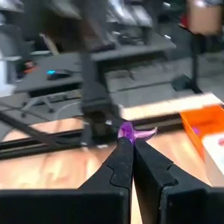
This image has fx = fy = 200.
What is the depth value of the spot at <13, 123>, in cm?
It's 55.4 cm away.
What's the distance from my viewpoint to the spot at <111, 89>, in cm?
Close to 302.3 cm.
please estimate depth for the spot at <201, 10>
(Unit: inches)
It's roughly 75.0 in from the lens.
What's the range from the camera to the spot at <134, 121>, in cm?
Roughly 63.3 cm.
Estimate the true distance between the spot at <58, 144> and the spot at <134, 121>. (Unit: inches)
It's about 9.4 in.
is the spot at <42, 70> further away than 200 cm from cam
Nope.
